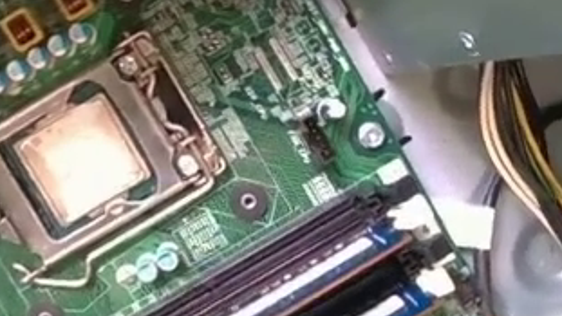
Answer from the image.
Prompt: I'd like to know the distance between the processor socket at (112, 150) and the motherboard at (11, 123). Measure in metres.
Response: Approx. 0.032 metres.

Prompt: Does the width of the processor socket at (112, 150) exceed 0.15 metres? Write 1 for yes and 0 for no.
Response: 0

